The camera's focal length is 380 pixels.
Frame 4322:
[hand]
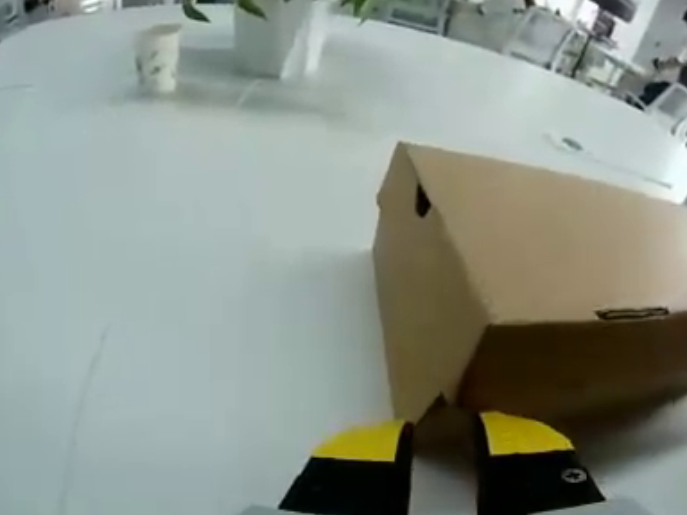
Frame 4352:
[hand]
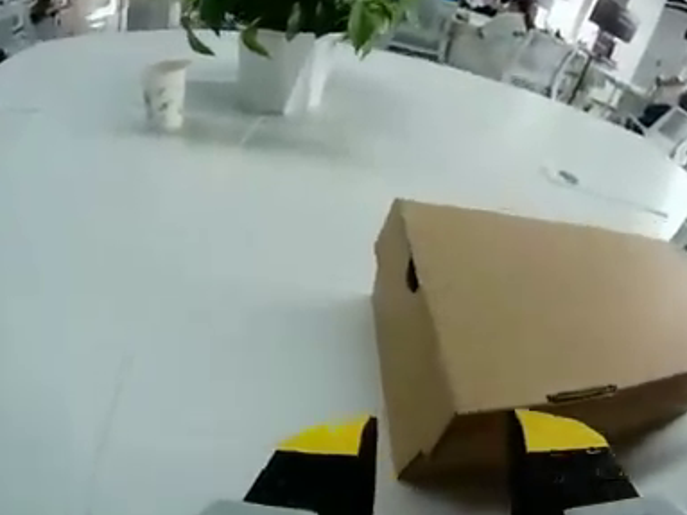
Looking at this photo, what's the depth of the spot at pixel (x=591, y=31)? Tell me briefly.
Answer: Its depth is about 2768 mm.
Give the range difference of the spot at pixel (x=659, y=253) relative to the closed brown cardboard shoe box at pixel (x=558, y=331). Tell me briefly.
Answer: Around 72 mm deeper.
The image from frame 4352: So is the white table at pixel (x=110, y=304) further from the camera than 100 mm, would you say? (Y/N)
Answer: Y
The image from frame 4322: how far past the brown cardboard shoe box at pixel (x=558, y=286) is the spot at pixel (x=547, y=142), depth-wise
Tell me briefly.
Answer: The spot at pixel (x=547, y=142) is farther by 383 mm.
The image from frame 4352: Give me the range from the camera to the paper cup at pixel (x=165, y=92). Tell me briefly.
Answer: 422 mm from the camera.
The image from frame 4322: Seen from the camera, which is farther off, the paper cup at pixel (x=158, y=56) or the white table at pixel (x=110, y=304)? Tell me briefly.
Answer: The paper cup is farther.
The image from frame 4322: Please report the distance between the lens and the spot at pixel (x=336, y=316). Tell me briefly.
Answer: Depth: 238 mm.
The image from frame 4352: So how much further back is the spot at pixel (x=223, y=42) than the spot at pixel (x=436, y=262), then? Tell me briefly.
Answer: About 648 mm further away.
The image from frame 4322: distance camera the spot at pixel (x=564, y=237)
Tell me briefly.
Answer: The depth is 139 mm.
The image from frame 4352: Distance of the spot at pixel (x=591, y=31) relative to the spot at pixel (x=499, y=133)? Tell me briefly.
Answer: Close to 3674 mm.
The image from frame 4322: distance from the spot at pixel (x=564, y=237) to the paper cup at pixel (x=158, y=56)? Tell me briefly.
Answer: roughly 476 mm
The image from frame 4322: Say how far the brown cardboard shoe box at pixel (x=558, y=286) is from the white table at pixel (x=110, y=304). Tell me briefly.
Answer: Close to 254 mm.
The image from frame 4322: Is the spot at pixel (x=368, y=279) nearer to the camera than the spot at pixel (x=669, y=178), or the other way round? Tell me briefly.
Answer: It looks like the spot at pixel (x=368, y=279) is nearer.
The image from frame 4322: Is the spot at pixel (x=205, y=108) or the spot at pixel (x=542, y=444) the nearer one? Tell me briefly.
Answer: The spot at pixel (x=542, y=444) is the nearer one.
